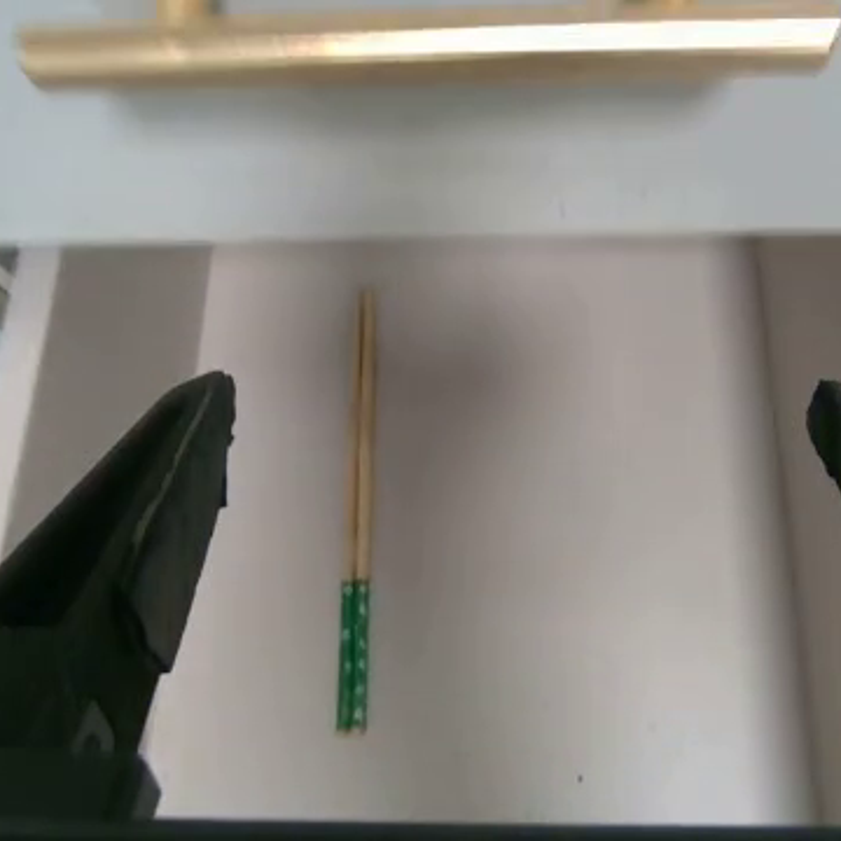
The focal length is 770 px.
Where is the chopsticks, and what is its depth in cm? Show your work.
Pixel: (356, 510)
Opposite edges: (351, 732), (364, 293)
Size in the image = √((364 - 351)² + (732 - 293)²) = 439 px
Real size ≈ 23.7 cm
Depth = focal length · real size / size in the image = 770 · 23.7 / 439 = 41.6 cm
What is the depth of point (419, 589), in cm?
39.2
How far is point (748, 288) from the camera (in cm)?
42.9
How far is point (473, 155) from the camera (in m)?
0.226
